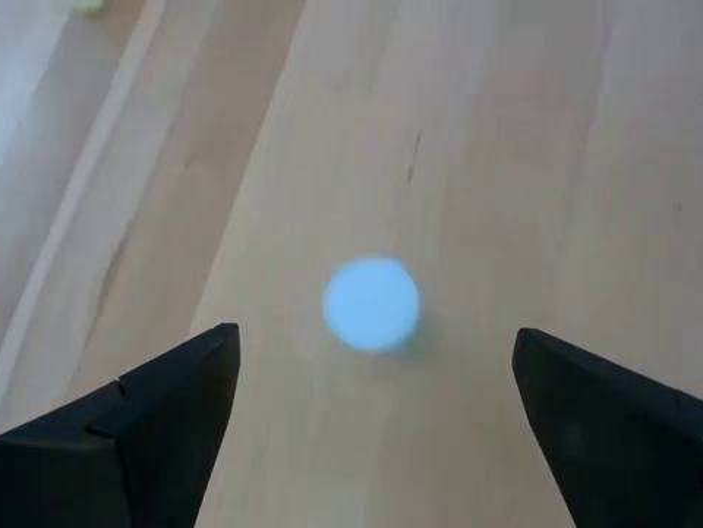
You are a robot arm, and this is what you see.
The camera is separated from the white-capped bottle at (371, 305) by 13.2 cm.
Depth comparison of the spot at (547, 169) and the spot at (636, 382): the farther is the spot at (547, 169).
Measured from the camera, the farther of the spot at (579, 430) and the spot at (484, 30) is the spot at (484, 30).
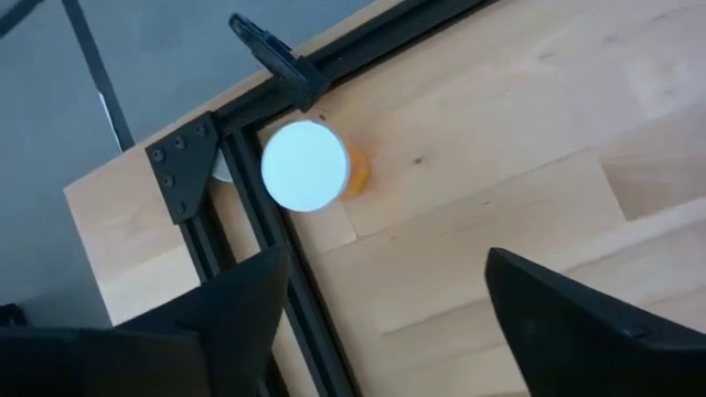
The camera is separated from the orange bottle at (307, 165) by 18.0 cm.
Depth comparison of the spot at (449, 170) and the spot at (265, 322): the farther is the spot at (449, 170).
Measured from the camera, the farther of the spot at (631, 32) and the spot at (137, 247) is the spot at (137, 247).
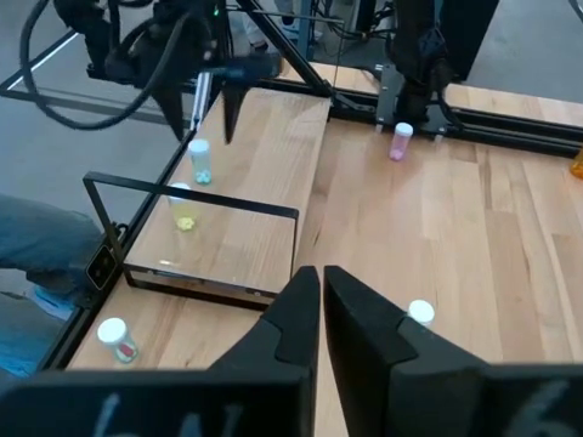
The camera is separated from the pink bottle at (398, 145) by 64.8 cm.
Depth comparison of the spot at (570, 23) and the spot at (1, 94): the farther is the spot at (570, 23).
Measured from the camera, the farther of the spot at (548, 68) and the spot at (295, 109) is the spot at (548, 68).
